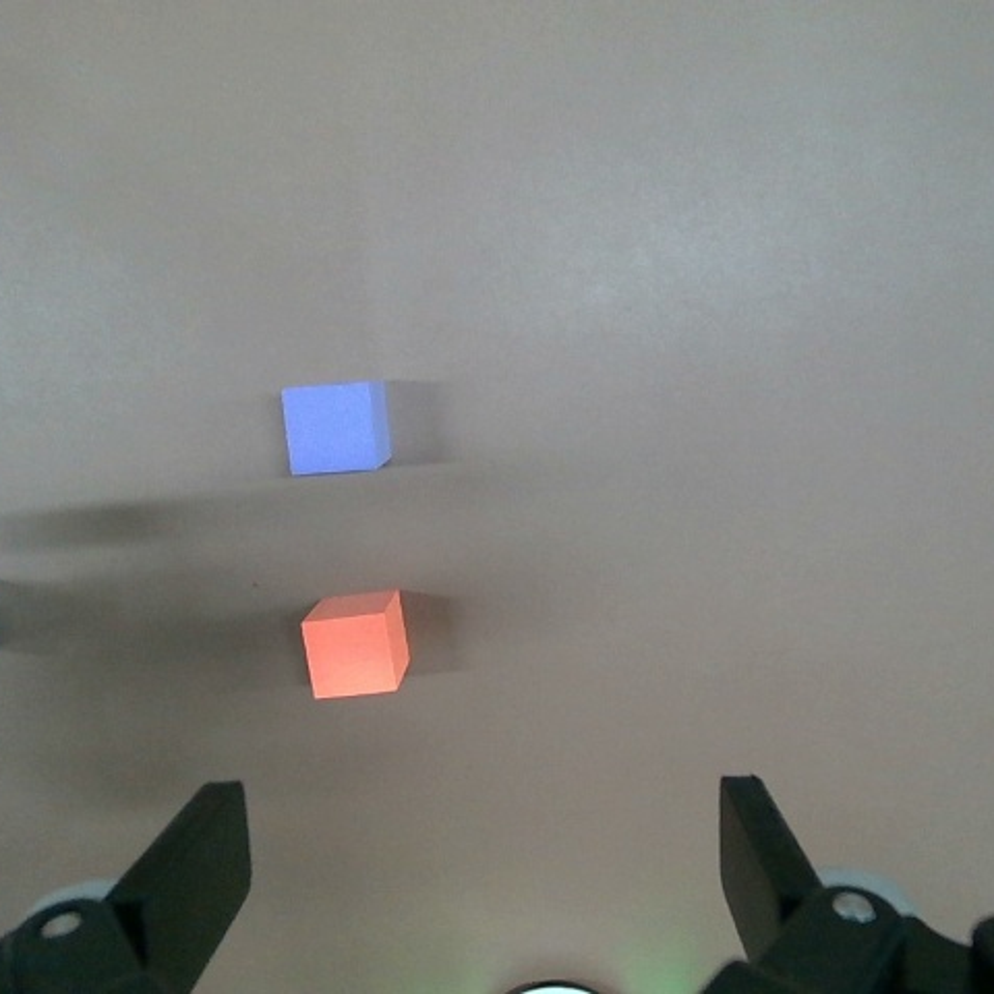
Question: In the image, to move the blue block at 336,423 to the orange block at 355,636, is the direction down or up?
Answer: down

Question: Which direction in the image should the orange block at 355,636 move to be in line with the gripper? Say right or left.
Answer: right

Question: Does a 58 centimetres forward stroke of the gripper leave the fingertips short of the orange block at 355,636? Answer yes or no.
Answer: no

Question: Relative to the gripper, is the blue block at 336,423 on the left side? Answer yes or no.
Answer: yes

